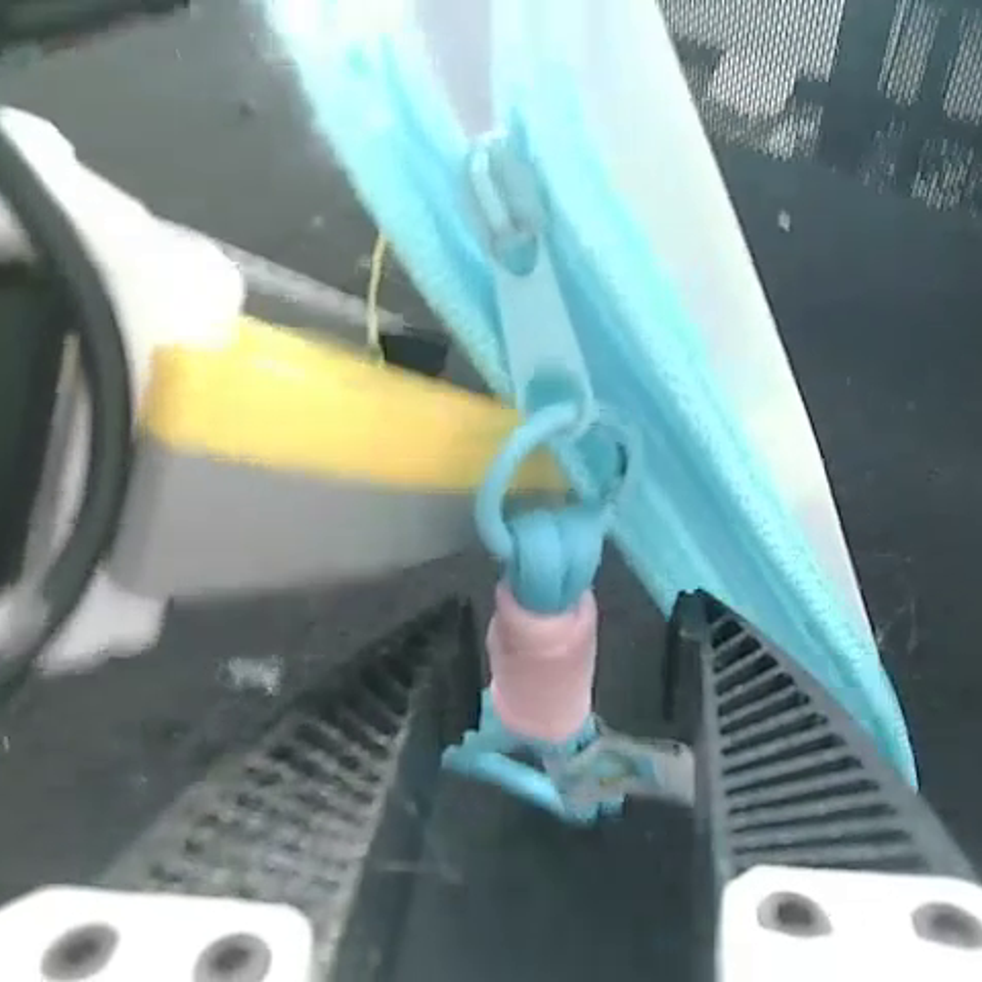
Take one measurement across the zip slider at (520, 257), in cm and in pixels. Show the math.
True size ≈ 3.4 cm
Edges: (492, 133), (554, 402)
Size in pixels = √((554 − 492)² + (402 − 133)²) = 276 px
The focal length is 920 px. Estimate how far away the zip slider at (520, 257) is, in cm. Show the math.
Depth = focal length × true size ÷ size in pixels = 920 × 3.4 ÷ 276 = 11.3 cm
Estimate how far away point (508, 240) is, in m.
0.113
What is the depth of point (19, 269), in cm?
7.4
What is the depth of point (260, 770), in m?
0.097
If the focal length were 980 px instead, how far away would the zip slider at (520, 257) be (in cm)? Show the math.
Depth = focal length × true size ÷ size in pixels = 980 × 3.4 ÷ 276 = 12.1 cm
